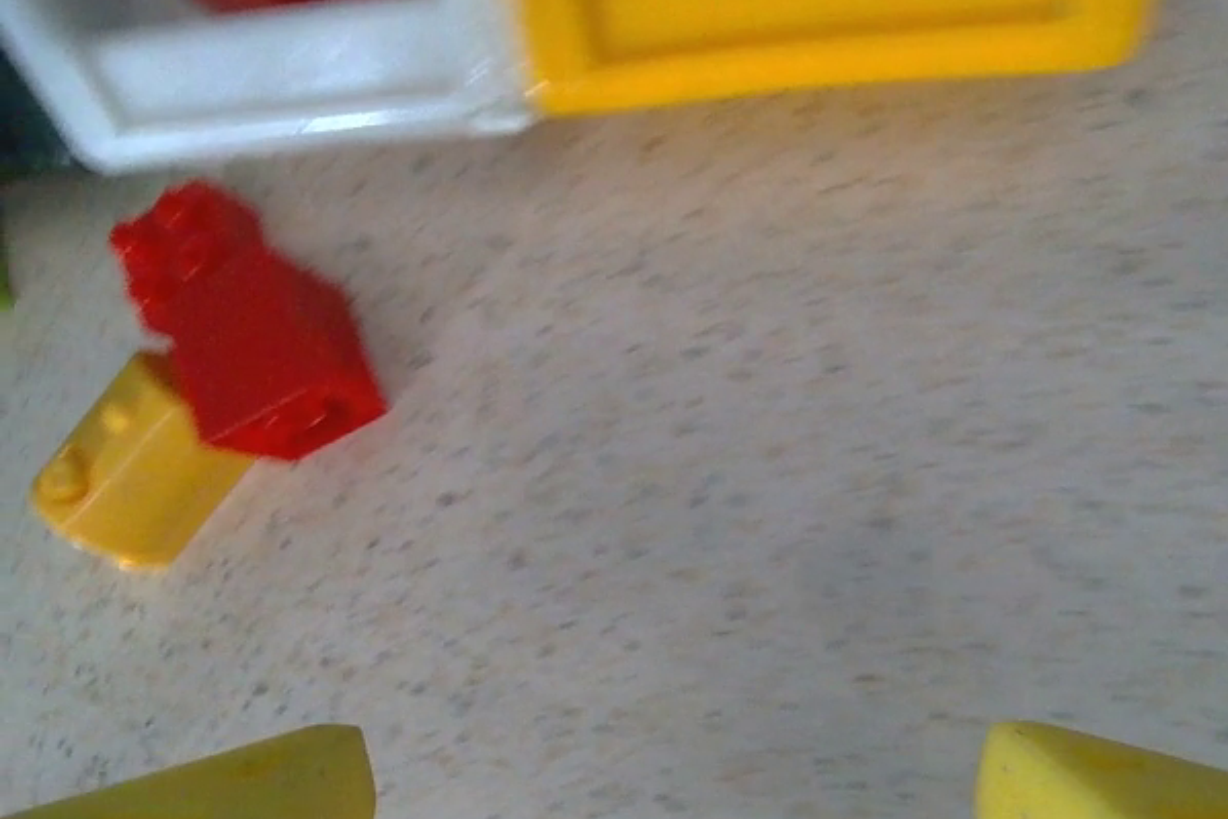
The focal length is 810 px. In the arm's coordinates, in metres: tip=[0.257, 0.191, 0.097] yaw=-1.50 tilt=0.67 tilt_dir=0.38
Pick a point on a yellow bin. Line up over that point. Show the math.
Yellow bin: pixel (623, 37)
Where the gripper would land: (763, 690)
Gap right in the image ≈ -0.019 m
Gap up in the image ≈ 0.131 m
Image right, in the arm's axes = (cos(yaw), sin(yaw)) = (cos(-1.50), sin(-1.50)) = (0.071, -0.997)
Image up, in the arm's axes = (-sin(yaw), cos(yaw)) = (0.997, 0.071)
Move = gap right × image right + gap up × image up = -0.019 × (0.071, -0.997) + 0.131 × (0.997, 0.071) = (0.129, 0.028) m
New position = tip + move = (0.257, 0.191) + (0.129, 0.028) = (0.386, 0.219) m
Distance to move = √(0.129² + 0.028²) = 0.132 m
Lined up before moving (within 0.02 m)? 0.132 ≥ 0.02, so no
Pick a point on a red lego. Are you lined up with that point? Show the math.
Red lego: pixel (276, 378)
Where the gripper would land: (763, 690)
Gap right in the image ≈ -0.102 m
Gap up in the image ≈ 0.068 m
Image right, in the arm's axes = (cos(yaw), sin(yaw)) = (cos(-1.50), sin(-1.50)) = (0.071, -0.997)
Image up, in the arm's axes = (-sin(yaw), cos(yaw)) = (0.997, 0.071)
Move = gap right × image right + gap up × image up = -0.102 × (0.071, -0.997) + 0.068 × (0.997, 0.071) = (0.061, 0.107) m
New position = tip + move = (0.257, 0.191) + (0.061, 0.107) = (0.318, 0.298) m
Distance to move = √(0.061² + 0.107²) = 0.123 m
Lined up (within 0.02 m)? 0.123 ≥ 0.02, so no
